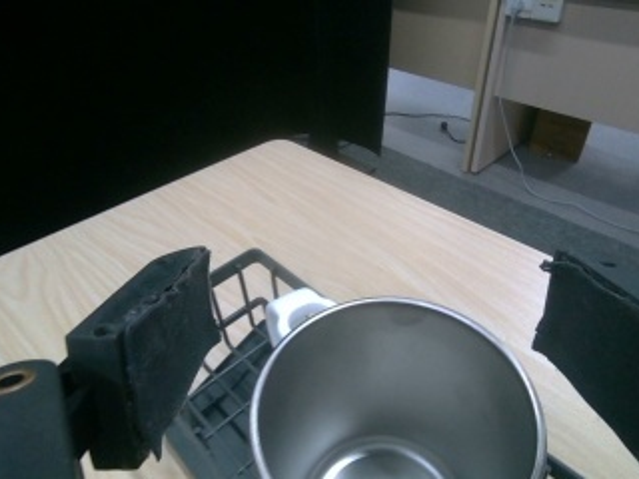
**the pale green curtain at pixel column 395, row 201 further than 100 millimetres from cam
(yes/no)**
pale green curtain not found

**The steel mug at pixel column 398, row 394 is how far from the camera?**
180 millimetres

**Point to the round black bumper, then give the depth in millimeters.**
round black bumper not visible

